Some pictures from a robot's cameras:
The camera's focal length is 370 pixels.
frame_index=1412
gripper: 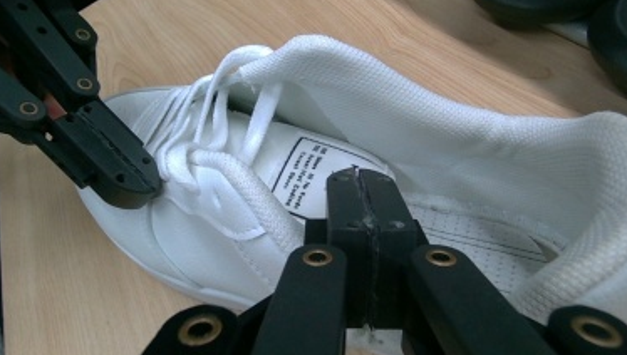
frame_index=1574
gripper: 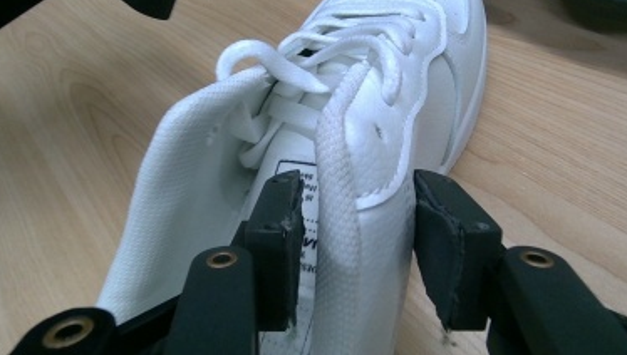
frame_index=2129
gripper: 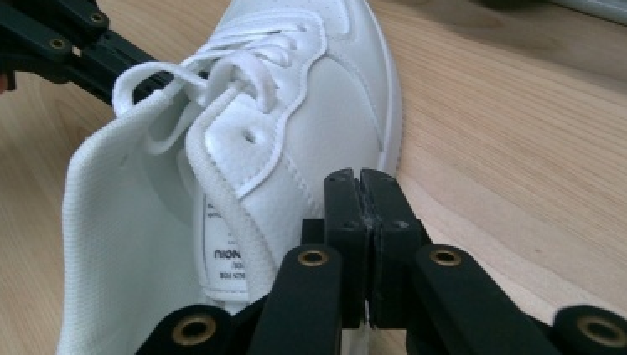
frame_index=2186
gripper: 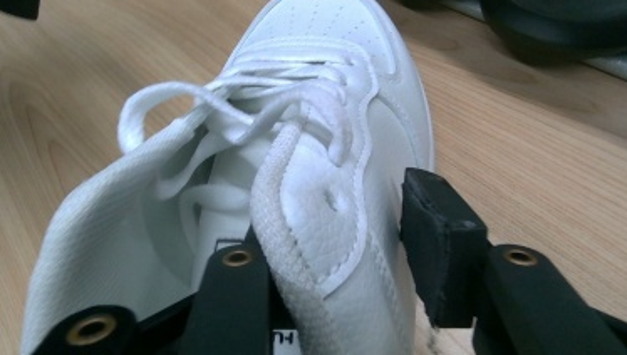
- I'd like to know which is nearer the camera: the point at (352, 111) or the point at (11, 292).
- the point at (352, 111)
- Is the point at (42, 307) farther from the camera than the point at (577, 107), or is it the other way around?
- the point at (577, 107)
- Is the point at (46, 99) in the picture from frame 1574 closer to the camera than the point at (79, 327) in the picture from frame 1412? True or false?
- false
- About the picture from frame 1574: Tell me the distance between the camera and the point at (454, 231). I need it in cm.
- 7.1 cm
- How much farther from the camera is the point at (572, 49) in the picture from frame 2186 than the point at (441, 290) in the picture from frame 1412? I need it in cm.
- 11.1 cm
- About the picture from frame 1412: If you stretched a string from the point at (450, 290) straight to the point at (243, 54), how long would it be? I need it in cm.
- 10.1 cm
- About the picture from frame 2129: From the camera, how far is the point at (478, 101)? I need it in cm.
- 19.4 cm
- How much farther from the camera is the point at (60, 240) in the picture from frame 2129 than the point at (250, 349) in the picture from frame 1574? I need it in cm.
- 19.3 cm
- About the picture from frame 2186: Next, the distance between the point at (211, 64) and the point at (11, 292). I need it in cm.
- 17.7 cm
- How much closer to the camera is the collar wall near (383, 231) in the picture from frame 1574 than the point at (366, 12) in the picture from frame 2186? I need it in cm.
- 8.8 cm
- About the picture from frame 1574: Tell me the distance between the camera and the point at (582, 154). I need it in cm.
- 16.4 cm
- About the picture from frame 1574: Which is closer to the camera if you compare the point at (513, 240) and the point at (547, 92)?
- the point at (513, 240)
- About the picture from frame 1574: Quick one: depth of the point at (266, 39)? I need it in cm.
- 26.9 cm
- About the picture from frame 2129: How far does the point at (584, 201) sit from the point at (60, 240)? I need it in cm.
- 29.9 cm
